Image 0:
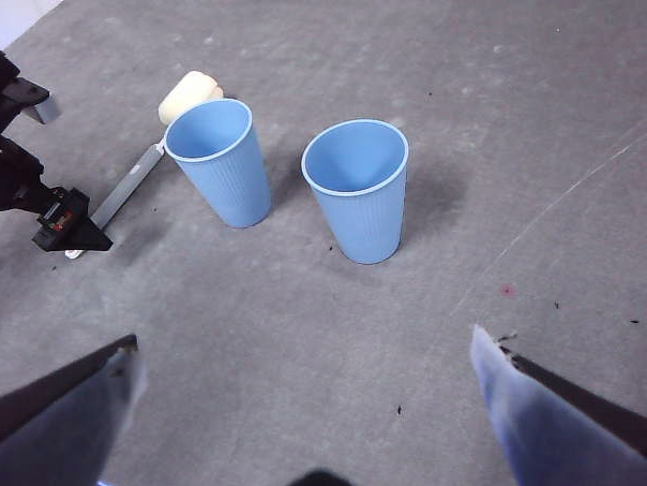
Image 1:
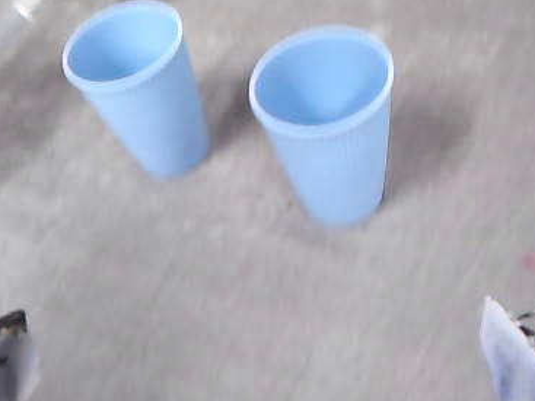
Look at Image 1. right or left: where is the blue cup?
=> left
